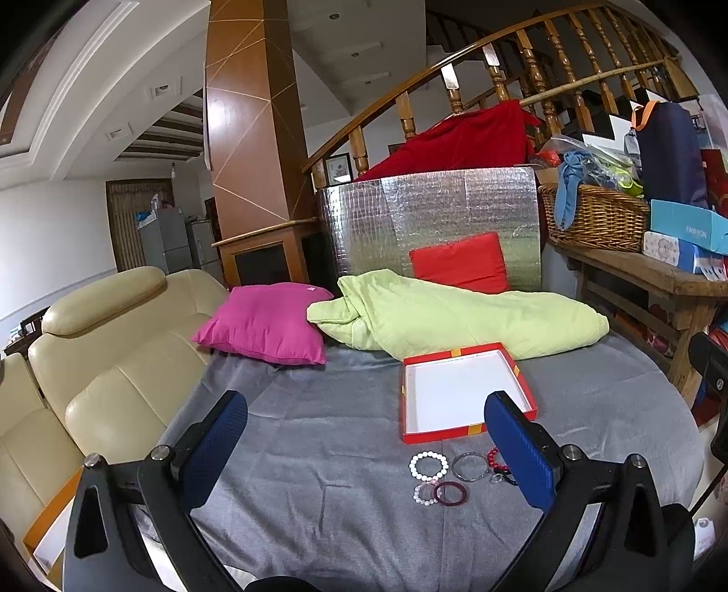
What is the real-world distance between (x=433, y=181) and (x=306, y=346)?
87.4 centimetres

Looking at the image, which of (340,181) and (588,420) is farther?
(340,181)

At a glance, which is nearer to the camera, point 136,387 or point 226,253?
point 136,387

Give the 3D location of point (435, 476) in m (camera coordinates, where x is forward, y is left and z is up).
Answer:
(0.403, -0.120, -0.276)

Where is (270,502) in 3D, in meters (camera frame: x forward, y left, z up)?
(0.387, 0.164, -0.330)

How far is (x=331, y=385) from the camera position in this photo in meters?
0.723

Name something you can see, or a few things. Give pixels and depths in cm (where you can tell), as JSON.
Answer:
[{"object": "magenta cushion", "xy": [266, 324], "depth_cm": 77.9}, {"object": "cream leather sofa", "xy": [105, 355]}, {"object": "white bead bracelet", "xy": [428, 466]}, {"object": "red cushion", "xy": [460, 263], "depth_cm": 113.3}, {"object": "thin silver bangle", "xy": [470, 466]}, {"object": "red bead bracelet", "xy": [495, 458]}]

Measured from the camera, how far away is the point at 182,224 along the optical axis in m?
3.467

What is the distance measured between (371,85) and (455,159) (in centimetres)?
370.5

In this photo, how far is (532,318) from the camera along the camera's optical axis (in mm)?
653

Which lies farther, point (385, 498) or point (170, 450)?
point (385, 498)

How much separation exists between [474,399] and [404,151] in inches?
40.18

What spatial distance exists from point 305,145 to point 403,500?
1469 millimetres

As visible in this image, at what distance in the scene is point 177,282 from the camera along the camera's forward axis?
3.070ft

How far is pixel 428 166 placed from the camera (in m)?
1.068

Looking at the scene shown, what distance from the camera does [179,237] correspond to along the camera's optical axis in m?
3.415

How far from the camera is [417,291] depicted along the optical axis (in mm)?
786

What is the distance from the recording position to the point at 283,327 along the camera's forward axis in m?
0.786
